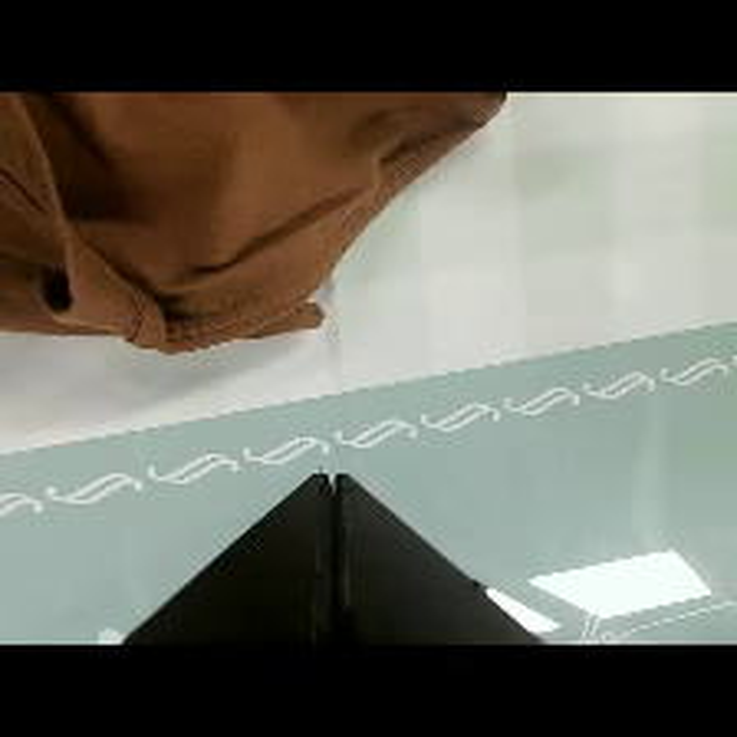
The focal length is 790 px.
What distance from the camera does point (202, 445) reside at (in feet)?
0.952

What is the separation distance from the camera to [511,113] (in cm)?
29.1

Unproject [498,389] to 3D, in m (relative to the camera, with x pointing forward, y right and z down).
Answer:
(0.314, 0.061, 0.003)

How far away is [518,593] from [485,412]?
8.3cm

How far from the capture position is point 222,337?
27.2 cm

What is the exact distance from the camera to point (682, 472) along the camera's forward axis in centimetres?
34.3

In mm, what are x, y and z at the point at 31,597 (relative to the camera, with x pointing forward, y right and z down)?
(287, -113, 79)

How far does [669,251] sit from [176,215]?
0.195m

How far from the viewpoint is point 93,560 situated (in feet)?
0.950

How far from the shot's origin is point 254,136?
26.0 centimetres

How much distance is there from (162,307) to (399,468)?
111mm

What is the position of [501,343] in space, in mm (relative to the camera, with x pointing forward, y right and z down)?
(310, 62, -15)

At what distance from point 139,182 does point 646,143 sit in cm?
19.2

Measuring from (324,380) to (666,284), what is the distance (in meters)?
0.146

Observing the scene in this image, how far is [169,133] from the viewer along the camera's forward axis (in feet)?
0.829

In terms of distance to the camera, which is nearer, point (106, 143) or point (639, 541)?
point (106, 143)

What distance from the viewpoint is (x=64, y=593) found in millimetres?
290

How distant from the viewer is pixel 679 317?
12.85 inches

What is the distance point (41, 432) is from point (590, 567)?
0.758 feet
